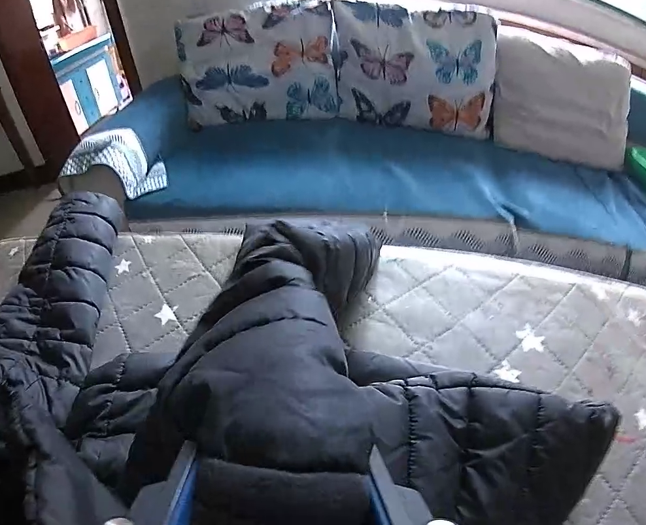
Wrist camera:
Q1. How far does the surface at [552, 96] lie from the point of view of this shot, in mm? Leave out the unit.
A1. 1064

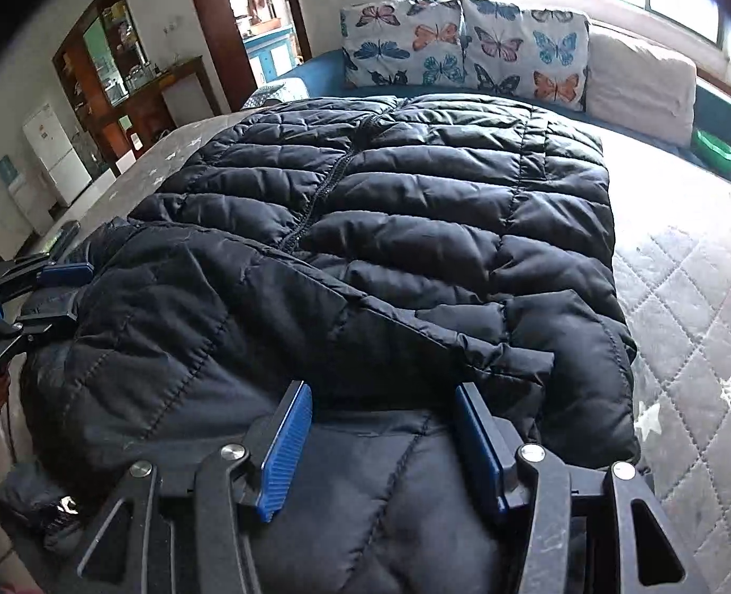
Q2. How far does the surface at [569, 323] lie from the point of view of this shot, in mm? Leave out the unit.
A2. 104

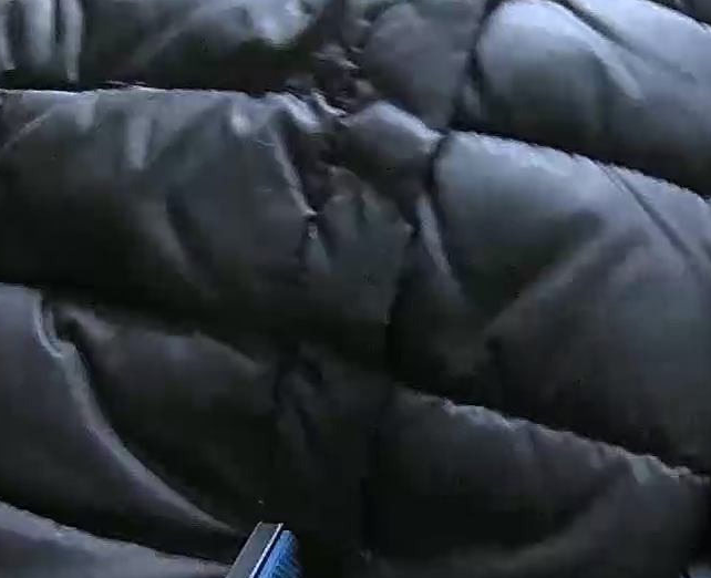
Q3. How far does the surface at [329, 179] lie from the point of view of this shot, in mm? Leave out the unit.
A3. 108

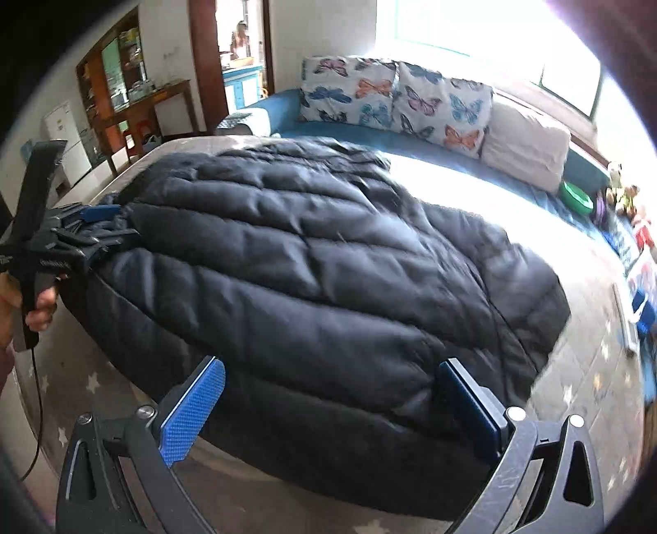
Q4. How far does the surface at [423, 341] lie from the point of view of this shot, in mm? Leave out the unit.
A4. 100

